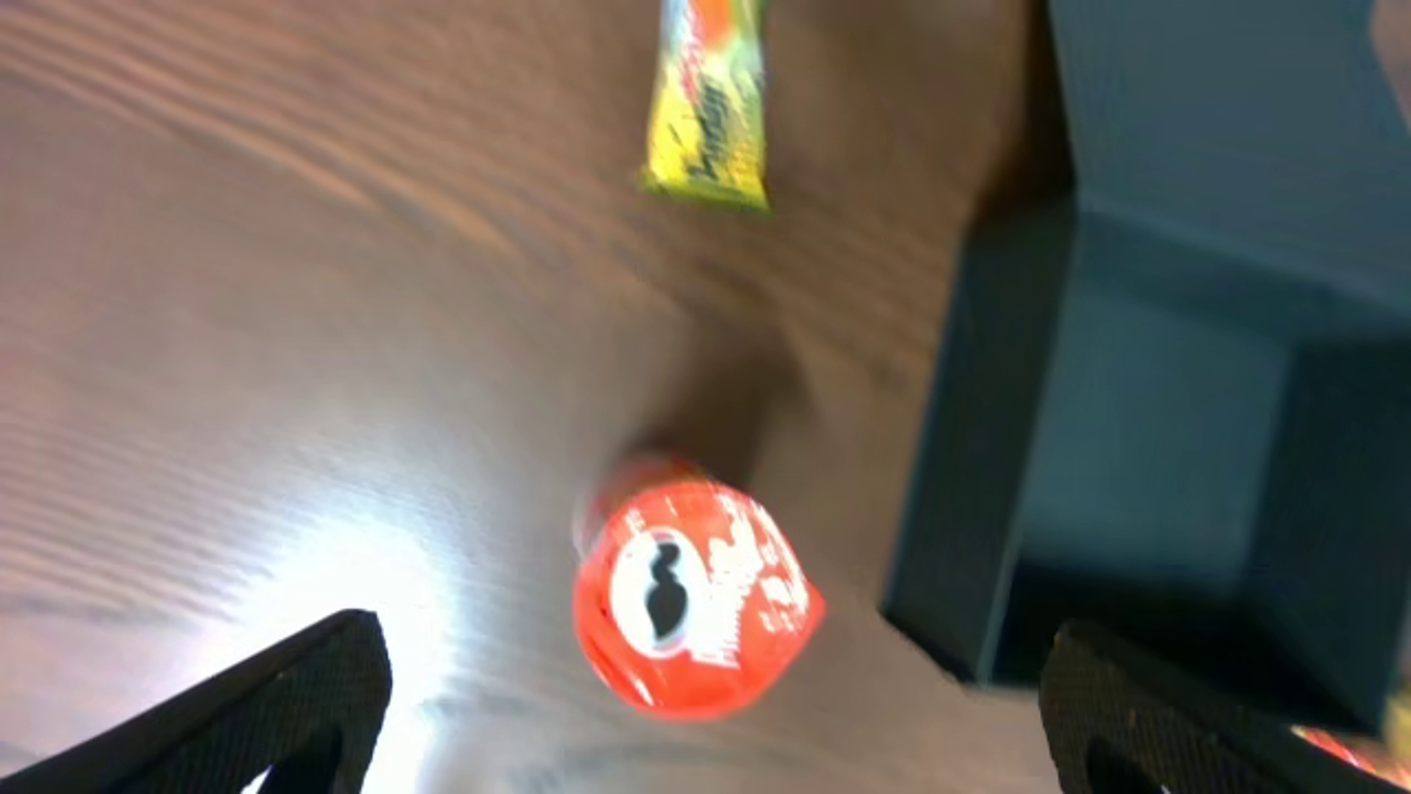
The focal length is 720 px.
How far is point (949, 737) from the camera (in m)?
0.35
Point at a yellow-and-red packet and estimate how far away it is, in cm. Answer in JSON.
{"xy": [708, 106], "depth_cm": 28.7}
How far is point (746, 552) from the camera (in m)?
0.22
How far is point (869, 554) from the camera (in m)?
0.34
